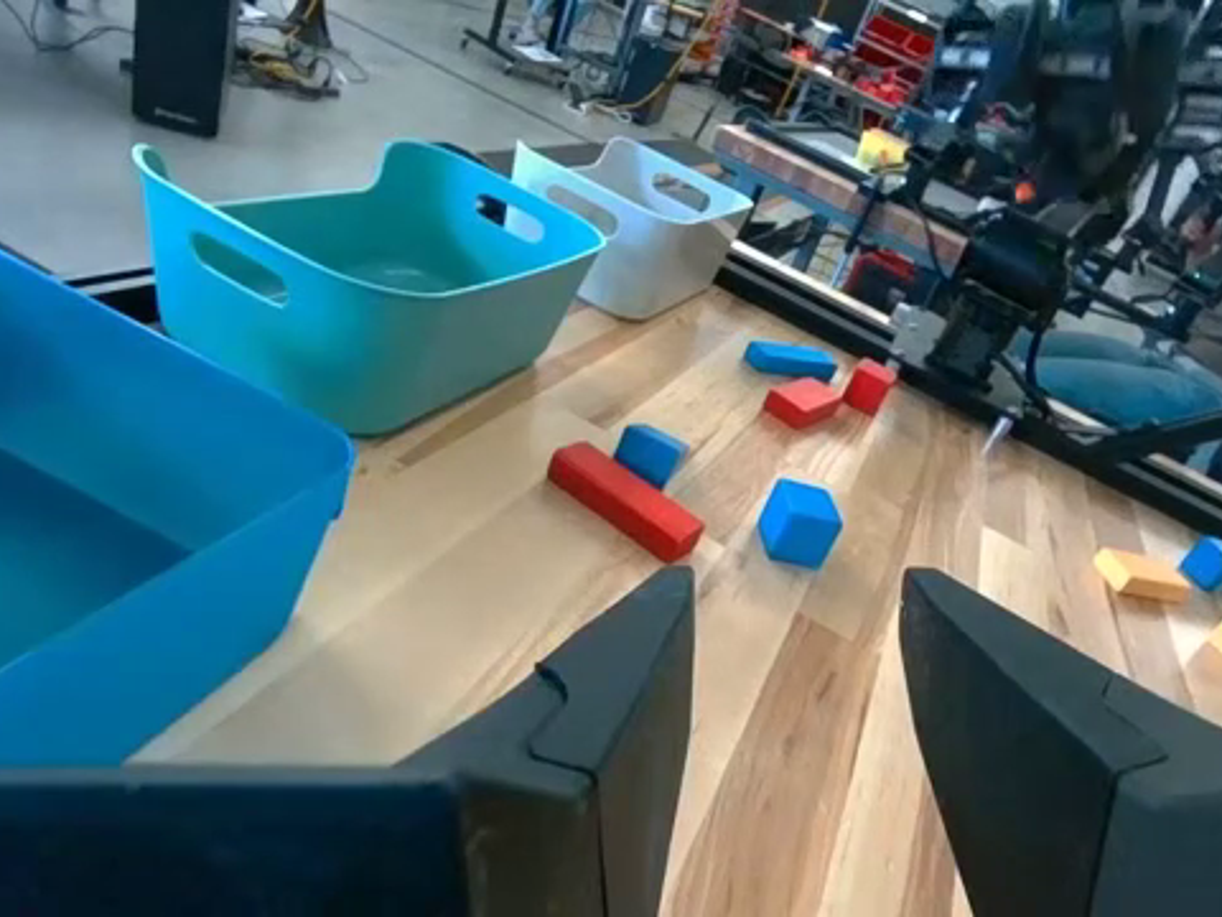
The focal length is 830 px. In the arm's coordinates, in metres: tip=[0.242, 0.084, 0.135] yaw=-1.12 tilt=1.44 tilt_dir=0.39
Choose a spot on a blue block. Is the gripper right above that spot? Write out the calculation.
Blue block: at (647, 449)
Where the gripper would land: below the picture
Offset right in the picture ~ -0.007 m
Offset up in the picture ~ 0.279 m
Picture right, in the arm's axes = (cos(yaw), sin(yaw)) = (cos(-1.12), sin(-1.12)) = (0.436, -0.900)
Picture up, in the arm's axes = (-sin(yaw), cos(yaw)) = (0.900, 0.436)
Move = offset right * picture right + offset up * picture up = -0.007 * (0.436, -0.900) + 0.279 * (0.900, 0.436) = (0.248, 0.128) m
Goal = tip + move = (0.242, 0.084) + (0.248, 0.128) = (0.490, 0.212) m
Length of the move = sqrt(0.248**2 + 0.128**2) = 0.279 m
Lined up (within 0.02 m)? 0.279 >= 0.02, so no
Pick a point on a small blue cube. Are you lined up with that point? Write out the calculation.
Small blue cube: at (800, 523)
Where the gripper would land: below the picture
Offset right in the picture ~ 0.071 m
Offset up in the picture ~ 0.251 m
Picture right, in the arm's axes = (cos(yaw), sin(yaw)) = (cos(-1.12), sin(-1.12)) = (0.436, -0.900)
Picture up, in the arm's axes = (-sin(yaw), cos(yaw)) = (0.900, 0.436)
Move = offset right * picture right + offset up * picture up = 0.071 * (0.436, -0.900) + 0.251 * (0.900, 0.436) = (0.257, 0.046) m
Goal = tip + move = (0.242, 0.084) + (0.257, 0.046) = (0.499, 0.130) m
Length of the move = sqrt(0.257**2 + 0.046**2) = 0.261 m
Lined up (within 0.02 m)? 0.261 >= 0.02, so no
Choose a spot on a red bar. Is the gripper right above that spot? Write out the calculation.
Red bar: at (604, 485)
Where the gripper would land: below the picture
Offset right in the picture ~ -0.022 m
Offset up in the picture ~ 0.241 m
Picture right, in the arm's axes = (cos(yaw), sin(yaw)) = (cos(-1.12), sin(-1.12)) = (0.436, -0.900)
Picture up, in the arm's axes = (-sin(yaw), cos(yaw)) = (0.900, 0.436)
Move = offset right * picture right + offset up * picture up = -0.022 * (0.436, -0.900) + 0.241 * (0.900, 0.436) = (0.207, 0.125) m
Goal = tip + move = (0.242, 0.084) + (0.207, 0.125) = (0.449, 0.209) m
Length of the move = sqrt(0.207**2 + 0.125**2) = 0.242 m
Lined up (within 0.02 m)? 0.242 >= 0.02, so no
